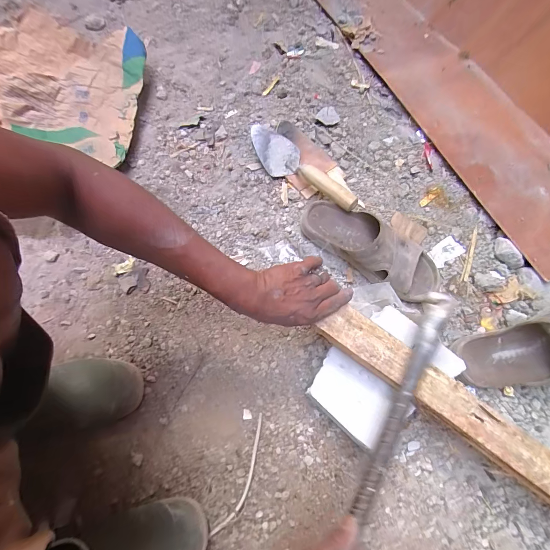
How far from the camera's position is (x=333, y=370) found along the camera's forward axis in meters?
0.44

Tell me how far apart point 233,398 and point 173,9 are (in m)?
0.99

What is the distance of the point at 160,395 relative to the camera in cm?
49.0

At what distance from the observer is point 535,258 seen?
20.80 inches

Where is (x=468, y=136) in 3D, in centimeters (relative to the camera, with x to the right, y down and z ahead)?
(41.4, -29.5, 61.7)

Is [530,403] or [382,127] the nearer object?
[530,403]

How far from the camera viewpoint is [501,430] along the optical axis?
38.7 cm

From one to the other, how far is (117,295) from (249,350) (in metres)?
0.28

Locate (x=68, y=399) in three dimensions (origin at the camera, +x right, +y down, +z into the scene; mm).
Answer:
(-320, 193, 448)

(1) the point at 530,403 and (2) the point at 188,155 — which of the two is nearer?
(1) the point at 530,403

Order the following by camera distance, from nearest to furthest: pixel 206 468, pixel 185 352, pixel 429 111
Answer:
pixel 206 468, pixel 185 352, pixel 429 111

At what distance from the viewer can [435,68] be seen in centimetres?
67.3

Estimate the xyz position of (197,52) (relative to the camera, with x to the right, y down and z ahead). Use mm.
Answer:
(-197, -568, 736)

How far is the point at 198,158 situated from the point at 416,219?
489 millimetres

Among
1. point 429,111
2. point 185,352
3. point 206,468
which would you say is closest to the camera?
point 206,468

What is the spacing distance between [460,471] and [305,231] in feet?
1.54

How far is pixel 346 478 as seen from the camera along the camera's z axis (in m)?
0.45

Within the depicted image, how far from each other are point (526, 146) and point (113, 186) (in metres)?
0.78

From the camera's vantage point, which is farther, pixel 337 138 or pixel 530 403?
pixel 337 138

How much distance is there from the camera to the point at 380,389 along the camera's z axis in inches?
16.76

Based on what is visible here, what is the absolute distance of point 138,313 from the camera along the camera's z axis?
54.1 centimetres

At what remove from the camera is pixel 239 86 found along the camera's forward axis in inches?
27.87

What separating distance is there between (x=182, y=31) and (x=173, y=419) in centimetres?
91.0
